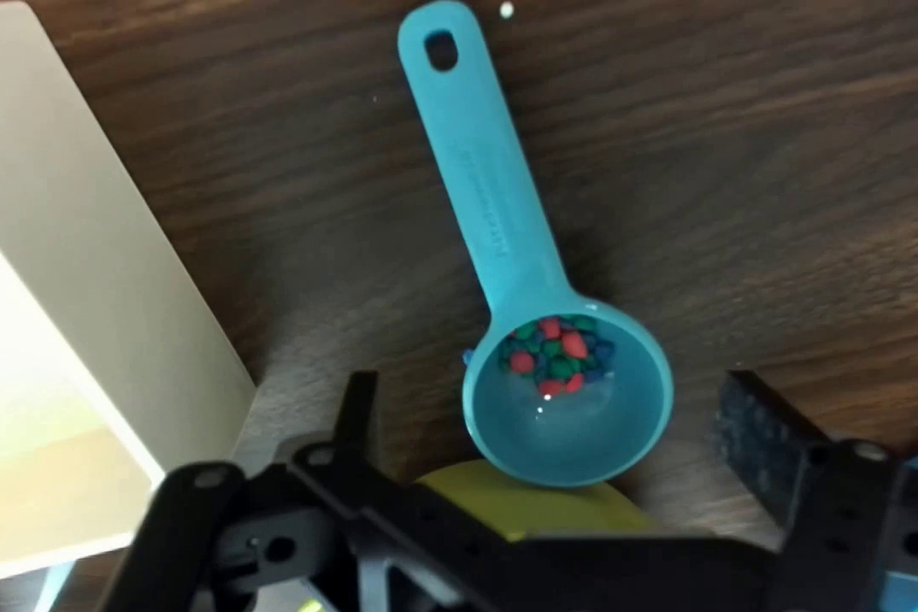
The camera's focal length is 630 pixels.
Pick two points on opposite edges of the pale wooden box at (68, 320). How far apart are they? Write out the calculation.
Real span ≈ 13.4 cm
Edges: (68, 74), (68, 559)
Span in pixels = 559 - 74 = 485 px
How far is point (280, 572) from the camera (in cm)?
11.4
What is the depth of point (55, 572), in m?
0.28
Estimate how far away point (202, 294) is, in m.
0.21
